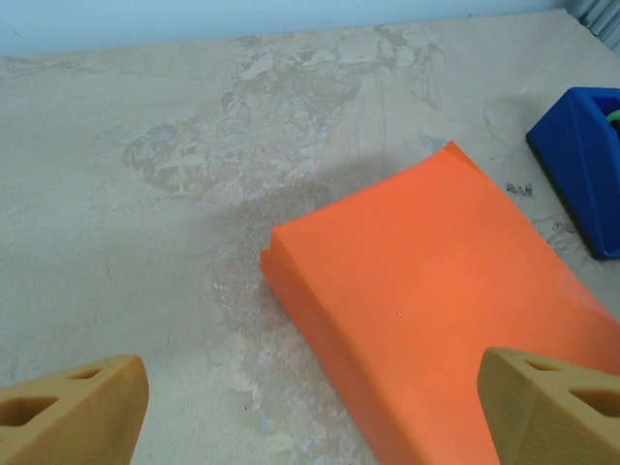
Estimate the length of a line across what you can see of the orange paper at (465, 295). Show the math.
Real size ≈ 15.9 cm
Opposite edges: (330, 380), (547, 245)
Size in pixels = √((547 - 330)² + (380 - 245)²) = 256 px
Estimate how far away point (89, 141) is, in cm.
31.0
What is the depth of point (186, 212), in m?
0.291
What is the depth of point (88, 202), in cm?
28.1
